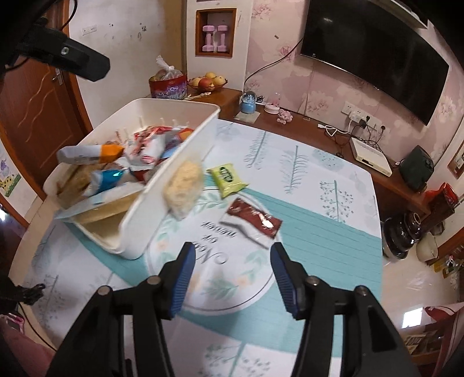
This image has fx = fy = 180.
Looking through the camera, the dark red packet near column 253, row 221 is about 26.1 cm away.
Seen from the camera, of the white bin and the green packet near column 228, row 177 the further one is the green packet.
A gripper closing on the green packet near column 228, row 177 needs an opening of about 4.2 cm.
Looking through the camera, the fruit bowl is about 90.0 cm away.
